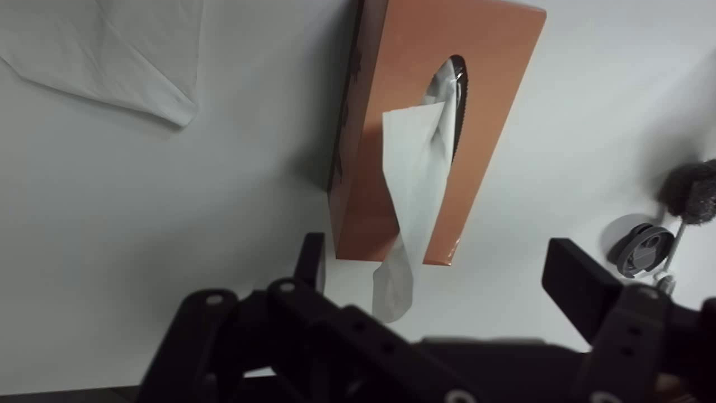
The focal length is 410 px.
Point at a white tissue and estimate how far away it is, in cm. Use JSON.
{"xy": [108, 49], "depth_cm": 36.0}
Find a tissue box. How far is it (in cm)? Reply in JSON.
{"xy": [411, 32], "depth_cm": 28.8}
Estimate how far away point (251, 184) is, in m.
0.462
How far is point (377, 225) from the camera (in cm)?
37.1
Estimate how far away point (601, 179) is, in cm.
53.1
